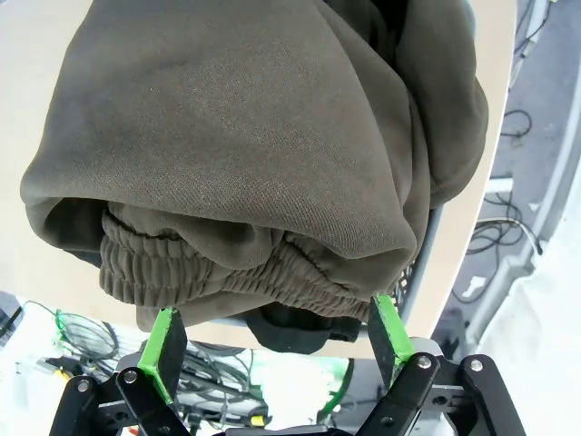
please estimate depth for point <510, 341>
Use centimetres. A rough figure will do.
about 134cm

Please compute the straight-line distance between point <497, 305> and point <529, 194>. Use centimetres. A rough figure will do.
about 64cm

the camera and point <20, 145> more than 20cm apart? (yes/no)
yes

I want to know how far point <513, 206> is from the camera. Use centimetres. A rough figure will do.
about 128cm

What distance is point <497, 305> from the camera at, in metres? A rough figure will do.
about 1.52m

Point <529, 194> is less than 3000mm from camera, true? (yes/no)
yes

